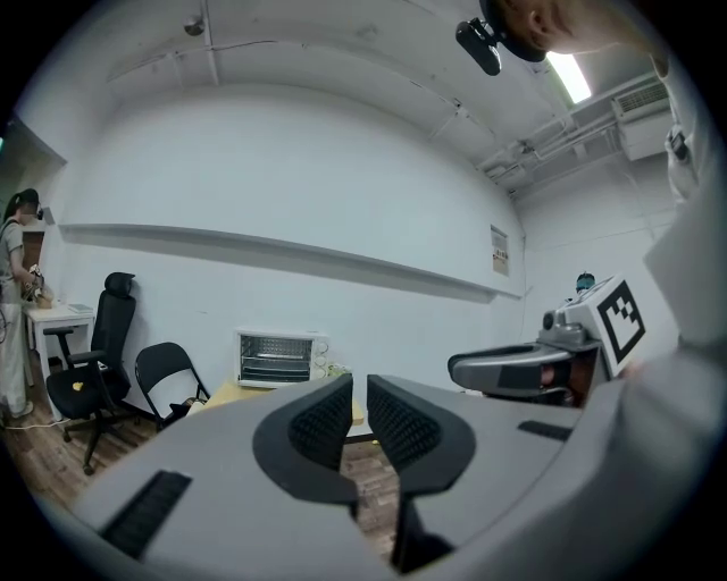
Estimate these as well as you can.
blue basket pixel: No blue basket in this image.
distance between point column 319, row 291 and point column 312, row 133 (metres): 1.27
